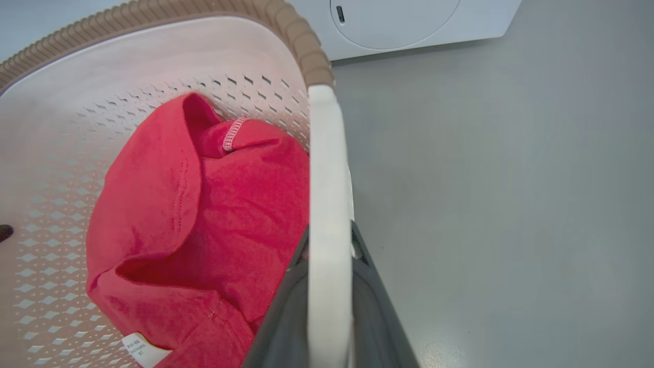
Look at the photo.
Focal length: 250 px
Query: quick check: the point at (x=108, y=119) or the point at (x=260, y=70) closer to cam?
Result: the point at (x=260, y=70)
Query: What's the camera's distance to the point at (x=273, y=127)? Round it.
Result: ~7 in
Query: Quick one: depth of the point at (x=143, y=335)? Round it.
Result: ~6 in
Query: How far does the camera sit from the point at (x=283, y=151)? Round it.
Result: ~7 in
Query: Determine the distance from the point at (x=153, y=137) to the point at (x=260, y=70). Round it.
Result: ~4 in
